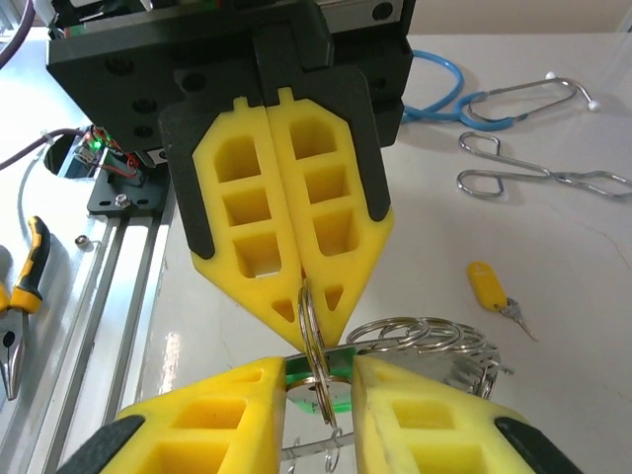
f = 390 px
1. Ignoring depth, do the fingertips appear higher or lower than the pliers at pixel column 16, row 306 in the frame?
lower
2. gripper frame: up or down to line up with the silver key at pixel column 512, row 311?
down
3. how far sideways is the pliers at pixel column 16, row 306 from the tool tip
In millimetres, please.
left by 225 millimetres
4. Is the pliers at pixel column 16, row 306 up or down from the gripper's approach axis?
down
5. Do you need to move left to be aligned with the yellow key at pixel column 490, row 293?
no
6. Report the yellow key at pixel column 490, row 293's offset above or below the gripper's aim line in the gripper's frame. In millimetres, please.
down by 111 millimetres
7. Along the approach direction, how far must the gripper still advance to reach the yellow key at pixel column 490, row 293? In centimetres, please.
about 19.3 centimetres
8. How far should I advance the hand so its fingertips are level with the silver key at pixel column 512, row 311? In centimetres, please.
about 18.2 centimetres
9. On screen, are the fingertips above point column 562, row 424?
yes
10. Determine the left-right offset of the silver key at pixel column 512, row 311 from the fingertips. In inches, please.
right by 6.1 inches
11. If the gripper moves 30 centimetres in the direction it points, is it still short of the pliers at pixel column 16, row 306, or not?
no
